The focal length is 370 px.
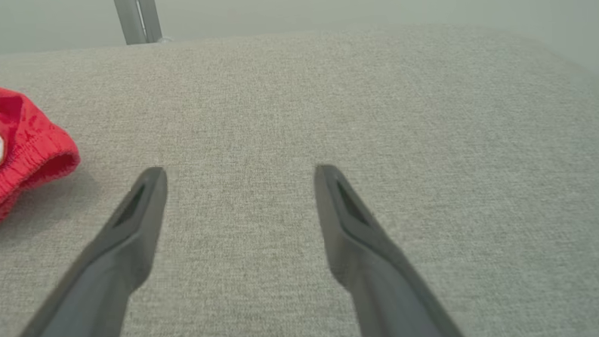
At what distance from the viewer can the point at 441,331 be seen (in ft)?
0.226

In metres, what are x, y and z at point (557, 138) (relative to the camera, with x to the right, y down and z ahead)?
(0.161, -0.020, 0.266)

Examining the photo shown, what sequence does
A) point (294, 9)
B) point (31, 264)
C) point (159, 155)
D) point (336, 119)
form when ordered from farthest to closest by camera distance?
1. point (294, 9)
2. point (336, 119)
3. point (159, 155)
4. point (31, 264)

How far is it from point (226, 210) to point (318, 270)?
0.055 m

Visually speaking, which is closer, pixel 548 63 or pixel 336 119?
pixel 336 119

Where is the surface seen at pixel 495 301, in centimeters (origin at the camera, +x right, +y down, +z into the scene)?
(8.1, 5.6, 17.8)

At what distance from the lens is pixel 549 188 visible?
231mm

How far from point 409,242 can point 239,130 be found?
0.395 feet

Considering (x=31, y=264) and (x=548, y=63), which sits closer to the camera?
(x=31, y=264)

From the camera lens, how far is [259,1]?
2.006ft

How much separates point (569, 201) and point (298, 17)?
518 millimetres

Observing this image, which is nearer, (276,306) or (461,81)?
(276,306)

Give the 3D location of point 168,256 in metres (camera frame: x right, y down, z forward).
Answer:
(-0.062, 0.042, 0.173)

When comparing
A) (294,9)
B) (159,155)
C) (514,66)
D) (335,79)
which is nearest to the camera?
(159,155)

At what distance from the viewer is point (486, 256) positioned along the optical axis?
194 millimetres

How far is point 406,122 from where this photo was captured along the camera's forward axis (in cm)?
26.6

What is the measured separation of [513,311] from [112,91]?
282 mm

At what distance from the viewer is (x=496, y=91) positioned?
0.996ft

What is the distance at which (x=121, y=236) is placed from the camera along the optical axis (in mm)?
79

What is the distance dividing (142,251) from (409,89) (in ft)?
0.845

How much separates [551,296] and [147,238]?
0.177 meters

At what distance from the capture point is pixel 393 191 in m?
0.218

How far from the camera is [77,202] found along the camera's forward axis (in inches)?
7.43
